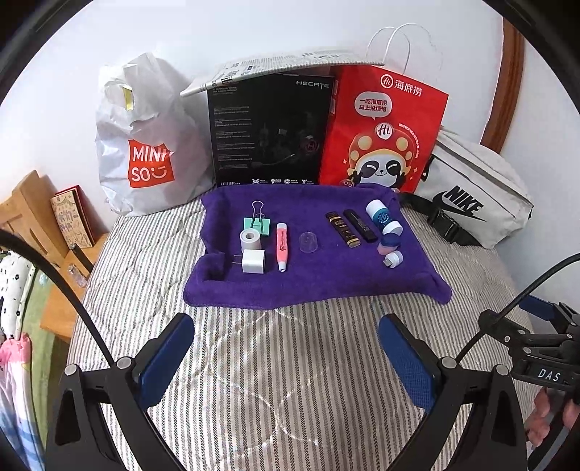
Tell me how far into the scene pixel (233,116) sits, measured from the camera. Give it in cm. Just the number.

32.0

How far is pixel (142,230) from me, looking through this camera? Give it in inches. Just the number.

14.0

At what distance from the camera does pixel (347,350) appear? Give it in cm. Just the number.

24.7

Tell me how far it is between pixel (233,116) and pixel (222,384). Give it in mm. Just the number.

394

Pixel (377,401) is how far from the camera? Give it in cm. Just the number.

20.1

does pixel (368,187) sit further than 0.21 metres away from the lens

yes

